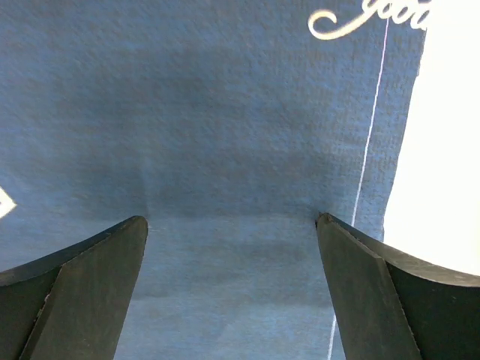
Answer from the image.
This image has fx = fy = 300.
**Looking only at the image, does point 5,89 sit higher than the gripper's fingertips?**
yes

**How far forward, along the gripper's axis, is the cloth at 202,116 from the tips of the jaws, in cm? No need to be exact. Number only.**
4

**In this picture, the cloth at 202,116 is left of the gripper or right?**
left

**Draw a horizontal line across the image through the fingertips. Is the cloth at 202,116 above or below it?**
above

